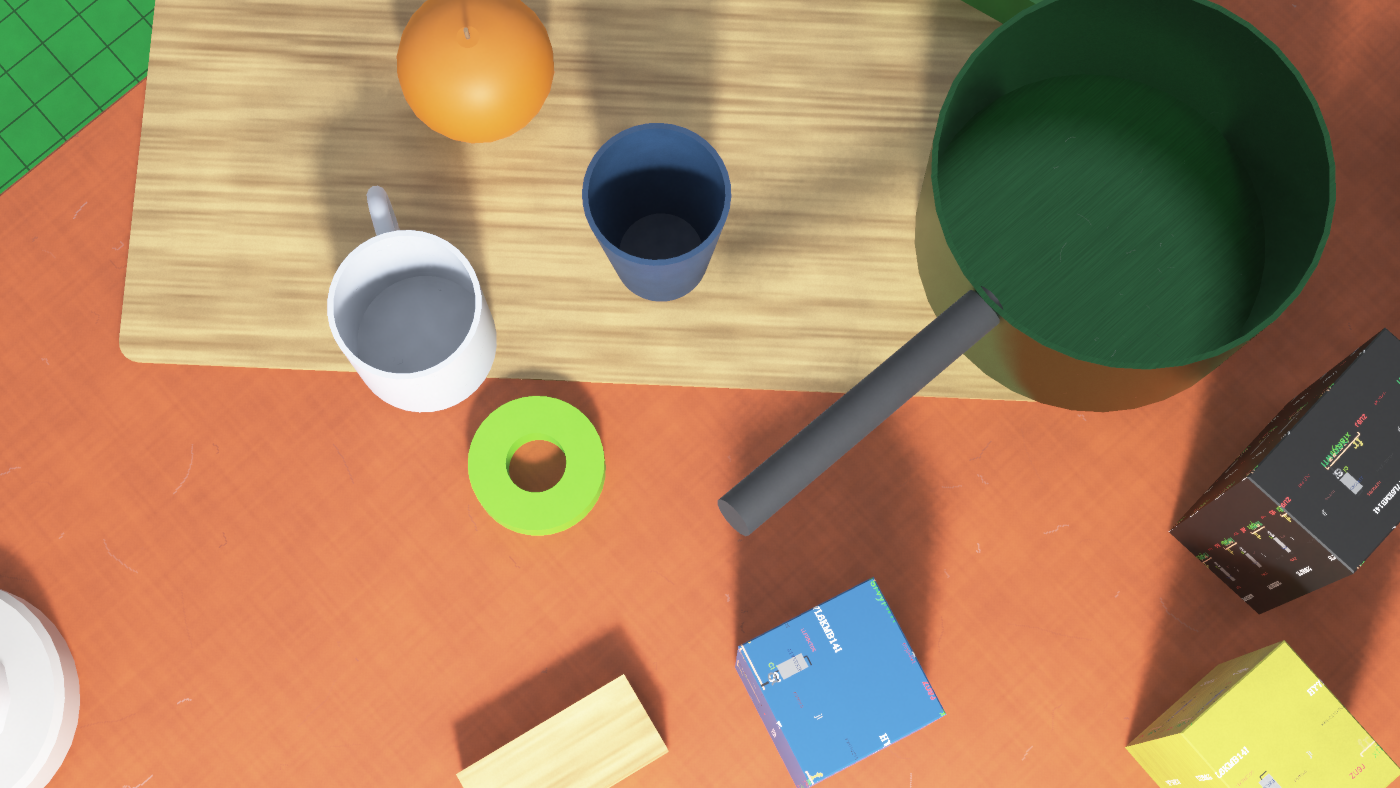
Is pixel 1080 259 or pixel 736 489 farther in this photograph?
pixel 1080 259

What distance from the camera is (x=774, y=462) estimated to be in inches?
38.85

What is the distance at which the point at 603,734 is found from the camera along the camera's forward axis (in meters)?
1.068

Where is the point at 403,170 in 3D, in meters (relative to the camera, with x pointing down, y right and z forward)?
(-0.123, -0.164, 1.163)

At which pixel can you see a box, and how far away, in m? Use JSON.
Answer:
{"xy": [837, 684], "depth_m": 0.987}

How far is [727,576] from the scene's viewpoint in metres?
1.116

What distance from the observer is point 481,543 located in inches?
44.12

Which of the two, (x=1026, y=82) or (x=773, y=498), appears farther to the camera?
(x=1026, y=82)

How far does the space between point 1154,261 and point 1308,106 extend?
0.131 meters

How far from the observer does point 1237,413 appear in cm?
113.5

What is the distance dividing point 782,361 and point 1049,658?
0.212 m

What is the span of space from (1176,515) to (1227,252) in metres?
0.148

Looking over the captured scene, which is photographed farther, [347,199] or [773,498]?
[347,199]

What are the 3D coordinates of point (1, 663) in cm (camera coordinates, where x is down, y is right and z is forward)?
(13.7, -35.5, 107.1)

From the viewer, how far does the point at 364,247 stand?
107.0 centimetres

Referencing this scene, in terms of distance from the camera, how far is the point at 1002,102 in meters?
1.166

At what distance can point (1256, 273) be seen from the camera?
114.5 cm

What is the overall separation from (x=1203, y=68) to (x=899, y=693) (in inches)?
15.04
